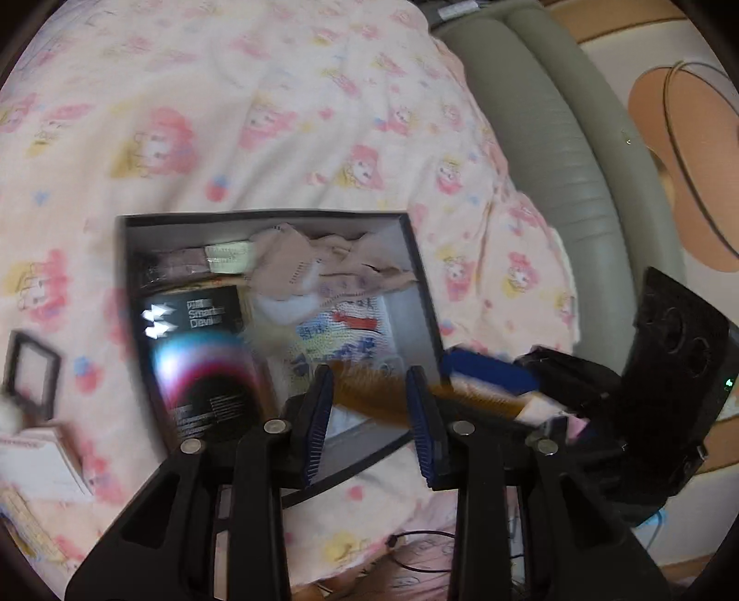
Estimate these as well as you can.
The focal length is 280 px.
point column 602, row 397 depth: 12 cm
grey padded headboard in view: Yes
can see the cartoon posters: No
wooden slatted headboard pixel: Not in the image
